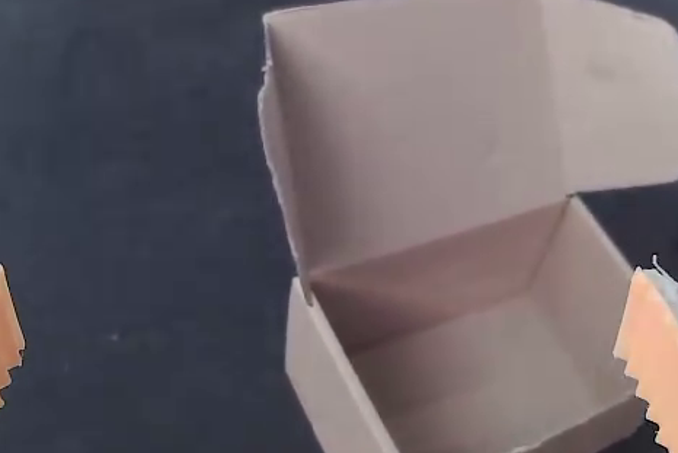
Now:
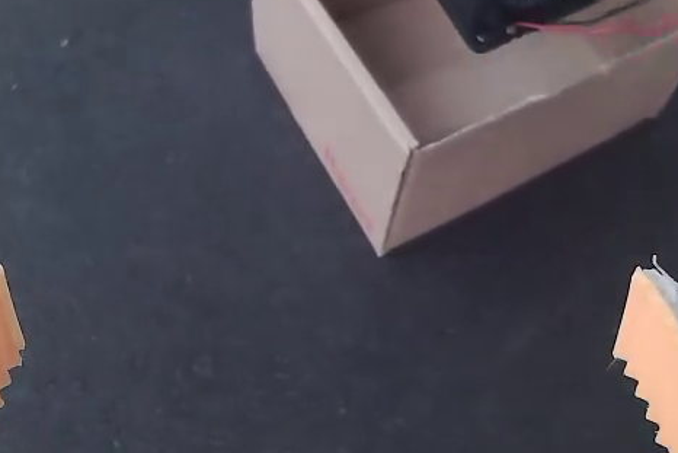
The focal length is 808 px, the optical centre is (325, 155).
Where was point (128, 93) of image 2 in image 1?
[170, 394]
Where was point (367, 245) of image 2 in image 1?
out of view
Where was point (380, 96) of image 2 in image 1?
[391, 445]
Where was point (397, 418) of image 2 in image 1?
out of view
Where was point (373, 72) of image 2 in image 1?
[386, 399]
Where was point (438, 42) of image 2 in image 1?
[446, 375]
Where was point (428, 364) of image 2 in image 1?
out of view
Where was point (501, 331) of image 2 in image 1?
out of view
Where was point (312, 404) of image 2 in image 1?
out of view
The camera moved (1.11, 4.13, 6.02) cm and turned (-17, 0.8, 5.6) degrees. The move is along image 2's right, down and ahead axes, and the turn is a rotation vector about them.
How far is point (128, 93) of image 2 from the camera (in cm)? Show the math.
Match in image 1: (170, 394)
Lens distortion: too large to triangulate
Depth by eye ≈ 38.4 cm
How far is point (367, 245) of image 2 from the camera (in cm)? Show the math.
Match in image 1: out of view, so can't triangulate
Depth by eye ≈ 35.3 cm
